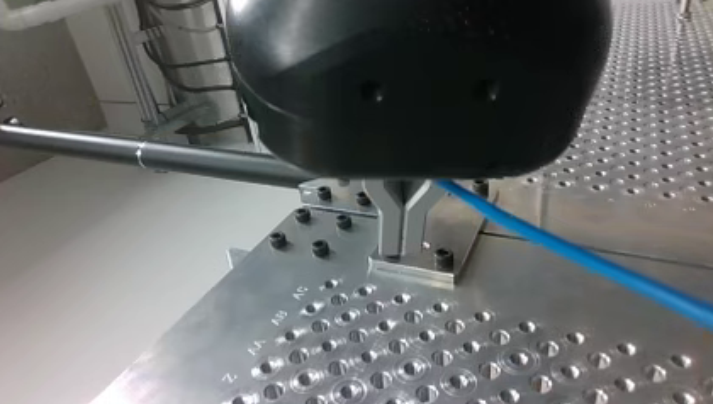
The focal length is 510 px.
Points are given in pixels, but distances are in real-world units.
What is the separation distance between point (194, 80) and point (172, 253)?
0.879 metres

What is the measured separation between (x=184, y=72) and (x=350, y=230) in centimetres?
202.0

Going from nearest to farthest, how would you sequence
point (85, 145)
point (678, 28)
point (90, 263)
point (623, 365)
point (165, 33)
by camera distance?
point (623, 365), point (85, 145), point (678, 28), point (90, 263), point (165, 33)

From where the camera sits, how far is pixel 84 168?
2216 mm

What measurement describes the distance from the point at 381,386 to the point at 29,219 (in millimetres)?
2032

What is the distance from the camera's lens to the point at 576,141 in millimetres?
388

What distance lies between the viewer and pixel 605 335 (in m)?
0.221

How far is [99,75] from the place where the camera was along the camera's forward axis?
8.120ft

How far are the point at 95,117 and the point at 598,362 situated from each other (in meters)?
2.777

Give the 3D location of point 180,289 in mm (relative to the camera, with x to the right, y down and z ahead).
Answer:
(-484, 241, 1422)

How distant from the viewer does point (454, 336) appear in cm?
22.9

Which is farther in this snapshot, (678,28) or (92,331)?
(92,331)

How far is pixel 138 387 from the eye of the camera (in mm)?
223

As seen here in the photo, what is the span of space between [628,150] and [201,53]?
1.982 metres

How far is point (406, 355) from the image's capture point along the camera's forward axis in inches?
8.77

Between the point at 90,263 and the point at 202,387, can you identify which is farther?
the point at 90,263

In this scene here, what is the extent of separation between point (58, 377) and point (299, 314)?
1.195 m

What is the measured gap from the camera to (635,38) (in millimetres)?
609

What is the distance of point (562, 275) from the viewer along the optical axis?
257 millimetres

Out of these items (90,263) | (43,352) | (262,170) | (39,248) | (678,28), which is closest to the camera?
(262,170)

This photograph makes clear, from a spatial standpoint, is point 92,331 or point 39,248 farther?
point 39,248

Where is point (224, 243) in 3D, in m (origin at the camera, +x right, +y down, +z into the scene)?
(-0.406, 0.129, 1.594)

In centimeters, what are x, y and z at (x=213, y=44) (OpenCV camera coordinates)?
(-56.2, -61.5, 205.5)
